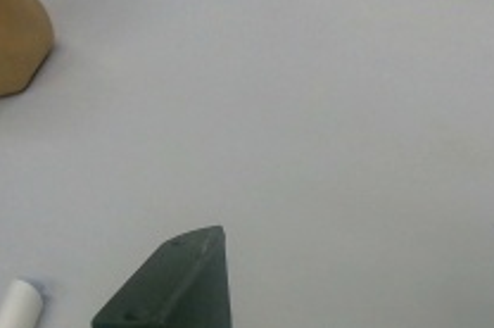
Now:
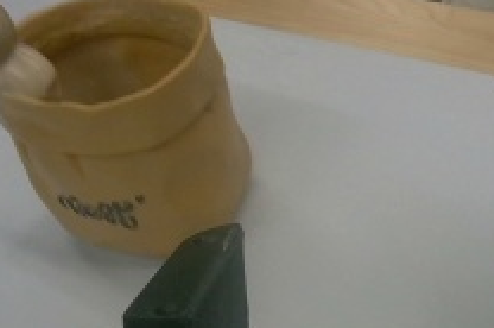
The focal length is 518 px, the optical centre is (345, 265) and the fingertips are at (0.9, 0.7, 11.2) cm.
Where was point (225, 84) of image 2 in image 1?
out of view
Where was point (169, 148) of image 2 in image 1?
out of view
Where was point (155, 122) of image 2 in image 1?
out of view
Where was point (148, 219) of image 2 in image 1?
out of view
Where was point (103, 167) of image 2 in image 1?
out of view
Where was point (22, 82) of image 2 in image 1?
out of view
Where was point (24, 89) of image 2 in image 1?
out of view
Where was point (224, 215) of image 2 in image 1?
[27, 62]
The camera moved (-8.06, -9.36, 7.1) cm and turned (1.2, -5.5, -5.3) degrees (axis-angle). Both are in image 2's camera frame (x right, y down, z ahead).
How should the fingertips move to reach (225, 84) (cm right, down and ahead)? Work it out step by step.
In image 1: out of view, so can't triangulate
Estimated depth ≈ 19.1 cm
Right of the camera = (x - centre x) · depth / focal length = (225 - 345) · 19.1 / 518 = -4.4 cm
Down from the camera = (y - centre y) · depth / focal length = (84 - 265) · 19.1 / 518 = -6.7 cm
Offset = (right, down, depth) - fingertips = (-4.4, -6.7, 19.1) - (0.9, 0.7, 11.2) = (-5.3, -7.4, 7.9) cm
Is that point where the fingertips would close? no
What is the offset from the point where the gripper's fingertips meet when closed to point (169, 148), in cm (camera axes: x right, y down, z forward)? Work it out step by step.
In image 1: out of view, so can't triangulate
Estimated depth ≈ 17.3 cm
Right of the camera = (x - centre x) · depth / focal length = (169 - 345) · 17.3 / 518 = -5.9 cm
Down from the camera = (y - centre y) · depth / focal length = (148 - 265) · 17.3 / 518 = -3.9 cm
Offset = (right, down, depth) - fingertips = (-5.9, -3.9, 17.3) - (0.9, 0.7, 11.2) = (-6.8, -4.6, 6.1) cm
Is that point where the fingertips would close? no
